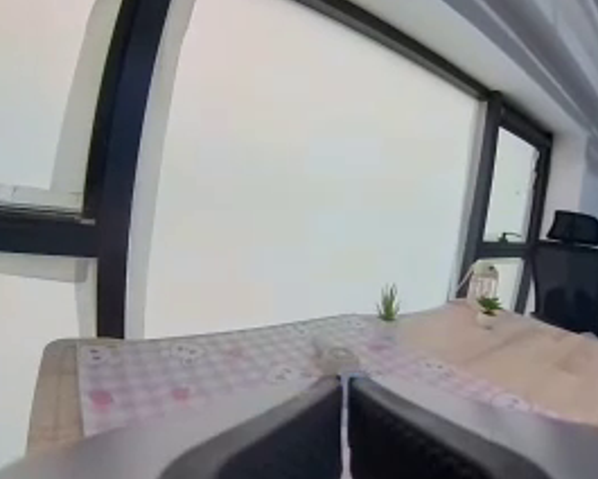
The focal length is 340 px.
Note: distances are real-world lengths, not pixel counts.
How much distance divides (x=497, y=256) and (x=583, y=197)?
0.873 metres

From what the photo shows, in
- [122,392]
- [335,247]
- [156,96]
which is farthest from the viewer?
[335,247]

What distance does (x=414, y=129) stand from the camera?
1.408 m

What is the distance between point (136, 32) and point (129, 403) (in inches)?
32.01

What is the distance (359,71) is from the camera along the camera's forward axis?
1.206 meters

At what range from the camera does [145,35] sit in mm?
749

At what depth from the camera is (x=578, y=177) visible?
6.179ft

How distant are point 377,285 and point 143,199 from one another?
0.999m

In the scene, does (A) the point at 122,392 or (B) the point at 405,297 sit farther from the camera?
(B) the point at 405,297

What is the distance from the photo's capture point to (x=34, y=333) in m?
0.818

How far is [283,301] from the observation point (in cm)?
123.4

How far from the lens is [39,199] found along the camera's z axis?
79.5cm

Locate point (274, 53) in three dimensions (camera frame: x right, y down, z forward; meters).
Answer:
(-0.093, -0.611, 1.029)

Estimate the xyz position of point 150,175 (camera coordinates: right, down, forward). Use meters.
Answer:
(-0.425, -0.177, 0.930)

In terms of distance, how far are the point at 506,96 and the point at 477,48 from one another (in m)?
0.603

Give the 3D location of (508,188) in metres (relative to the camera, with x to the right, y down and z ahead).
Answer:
(1.353, -0.315, 1.936)

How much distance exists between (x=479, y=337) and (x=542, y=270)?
1.098 meters

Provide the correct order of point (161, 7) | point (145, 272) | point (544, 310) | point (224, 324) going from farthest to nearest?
point (544, 310)
point (224, 324)
point (145, 272)
point (161, 7)

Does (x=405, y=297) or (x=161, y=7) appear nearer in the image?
(x=161, y=7)

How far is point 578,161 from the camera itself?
188.3 cm

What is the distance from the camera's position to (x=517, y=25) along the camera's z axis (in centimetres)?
115.9

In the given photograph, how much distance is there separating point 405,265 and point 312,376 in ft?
3.387

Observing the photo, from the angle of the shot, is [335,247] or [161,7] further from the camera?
[335,247]
